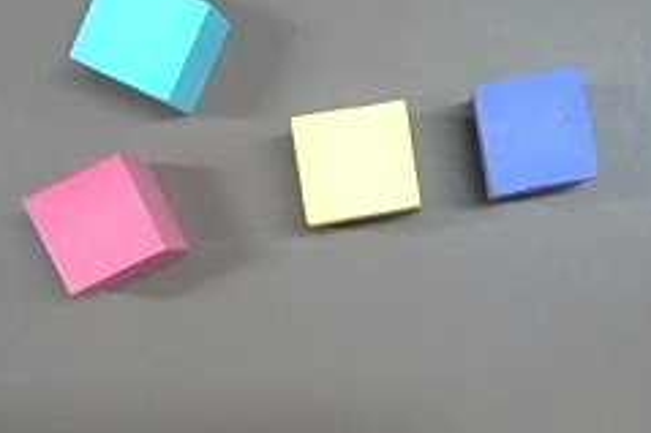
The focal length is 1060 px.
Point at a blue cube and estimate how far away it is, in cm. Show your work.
Position in the image: (153, 36)
Opposite edges: (91, 8), (212, 64)
Size in pixels = sqrt((212 - 91)**2 + (64 - 8)**2) = 133 px
Physical size ~ 7.1 cm
Distance from the camera = focal length * physical size / size in pixels = 1060 * 7.1 / 133 = 56.6 cm
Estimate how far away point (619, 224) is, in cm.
63.1
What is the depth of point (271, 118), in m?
0.63
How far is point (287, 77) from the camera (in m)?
0.63
